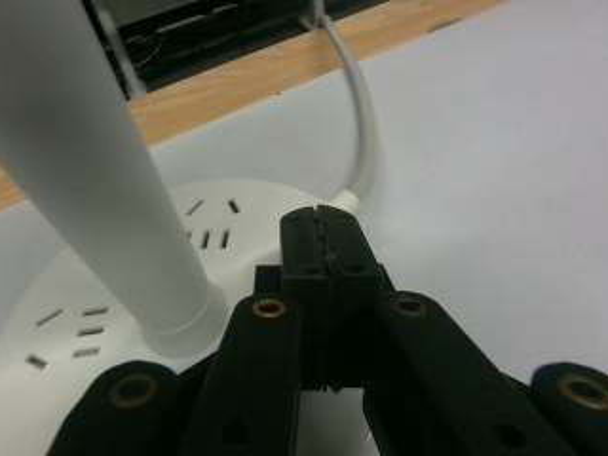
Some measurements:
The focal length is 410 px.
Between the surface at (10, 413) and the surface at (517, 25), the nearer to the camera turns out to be the surface at (10, 413).
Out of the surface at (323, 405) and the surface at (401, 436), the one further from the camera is the surface at (323, 405).
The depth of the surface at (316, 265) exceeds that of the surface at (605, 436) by 1.2 inches.
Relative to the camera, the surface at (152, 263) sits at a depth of 3.3 inches.
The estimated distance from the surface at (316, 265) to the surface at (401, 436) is 1.3 inches.
